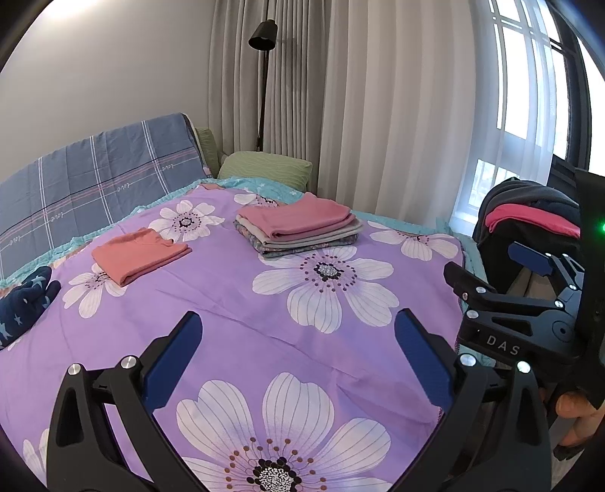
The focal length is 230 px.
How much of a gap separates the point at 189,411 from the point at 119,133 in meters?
1.262

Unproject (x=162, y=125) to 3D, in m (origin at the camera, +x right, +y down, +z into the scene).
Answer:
(-0.758, -0.665, 0.986)

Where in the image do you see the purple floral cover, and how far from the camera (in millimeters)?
(235, 303), 326 millimeters

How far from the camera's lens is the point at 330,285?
37.0cm

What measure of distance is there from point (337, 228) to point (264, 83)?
1.086 m

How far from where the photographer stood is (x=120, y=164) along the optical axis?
2.677 ft

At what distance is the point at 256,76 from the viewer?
1.076 meters

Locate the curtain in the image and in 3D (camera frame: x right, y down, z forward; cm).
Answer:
[378,114], at (34.6, -58.8, 87.6)

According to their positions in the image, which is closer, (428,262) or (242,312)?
(242,312)

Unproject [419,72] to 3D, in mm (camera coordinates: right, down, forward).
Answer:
(501, -735, 685)

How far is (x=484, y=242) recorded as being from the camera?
0.379 m

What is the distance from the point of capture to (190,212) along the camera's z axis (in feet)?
2.332

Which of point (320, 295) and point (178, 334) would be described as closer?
point (178, 334)

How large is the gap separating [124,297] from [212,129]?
4.786 feet

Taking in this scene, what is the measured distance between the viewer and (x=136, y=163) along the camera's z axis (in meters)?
0.878

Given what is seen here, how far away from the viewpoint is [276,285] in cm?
35.7

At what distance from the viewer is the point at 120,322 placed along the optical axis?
27.3cm

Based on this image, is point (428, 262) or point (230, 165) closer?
point (428, 262)

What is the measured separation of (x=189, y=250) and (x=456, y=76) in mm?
1095
